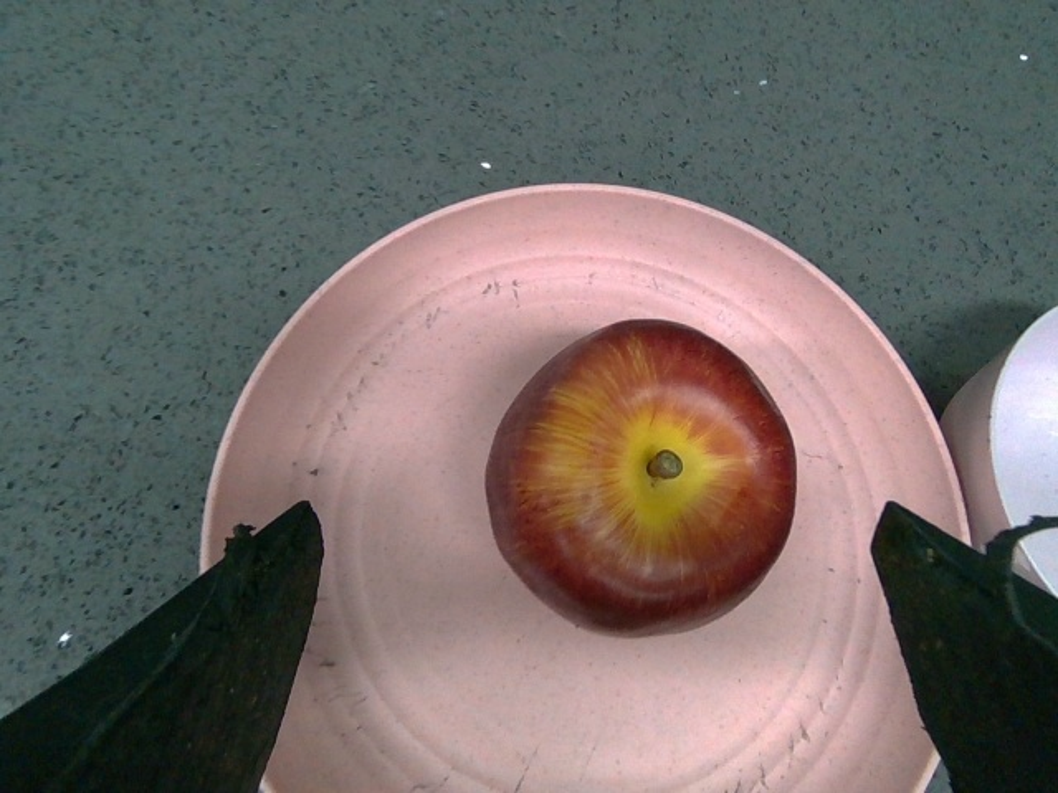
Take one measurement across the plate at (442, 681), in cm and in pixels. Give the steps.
True span ≈ 22.4 cm
Edges: (209, 489), (957, 489)
Span in pixels = 957 - 209 = 748 px
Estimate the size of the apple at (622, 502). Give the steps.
True span ≈ 7.5 cm
Edges: (534, 591), (753, 373)
Span in pixels = √((753 - 534)² + (591 - 373)²) = 309 px
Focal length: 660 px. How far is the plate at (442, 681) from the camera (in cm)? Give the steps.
Distance = focal length × true span / span in pixels = 660 × 22.4 / 748 = 19.8 cm
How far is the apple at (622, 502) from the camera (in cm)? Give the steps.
Distance = focal length × true span / span in pixels = 660 × 7.5 / 309 = 16.0 cm
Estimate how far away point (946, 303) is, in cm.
26.2
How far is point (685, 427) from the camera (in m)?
0.153
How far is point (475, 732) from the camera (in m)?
0.195
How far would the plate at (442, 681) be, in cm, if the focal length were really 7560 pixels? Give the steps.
Distance = focal length × true span / span in pixels = 7560 × 22.4 / 748 = 226.4 cm
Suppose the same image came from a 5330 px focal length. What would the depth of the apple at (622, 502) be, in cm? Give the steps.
Distance = focal length × true span / span in pixels = 5330 × 7.5 / 309 = 129.4 cm
